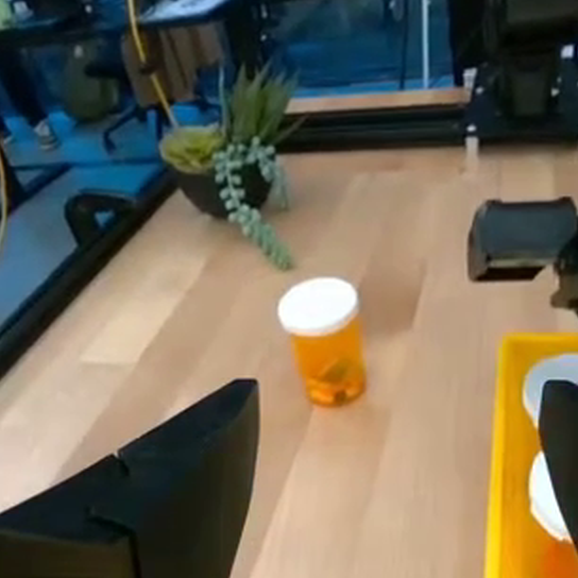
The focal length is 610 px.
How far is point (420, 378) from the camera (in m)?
0.380
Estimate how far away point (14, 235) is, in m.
2.727
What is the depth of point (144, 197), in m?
0.623
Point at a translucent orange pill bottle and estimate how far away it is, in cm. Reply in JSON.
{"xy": [318, 305], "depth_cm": 34.8}
